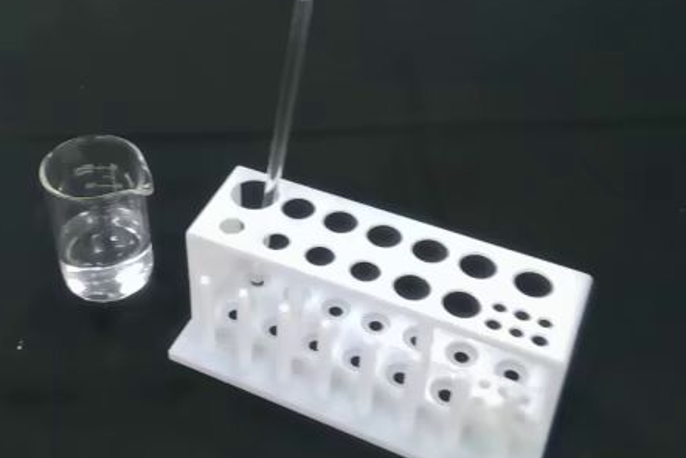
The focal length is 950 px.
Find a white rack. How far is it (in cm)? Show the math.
Position in the image: (384, 336)
Edge pixels: (188, 274), (561, 391)
Size in pixels = sqrt((561 - 188)**2 + (391 - 274)**2) = 391 px
Actual size ~ 23.1 cm
Distance from the camera = focal length * actual size / size in pixels = 950 * 23.1 / 391 = 56.1 cm
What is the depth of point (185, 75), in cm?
87.3
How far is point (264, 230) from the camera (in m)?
0.581
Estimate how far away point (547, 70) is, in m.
0.867
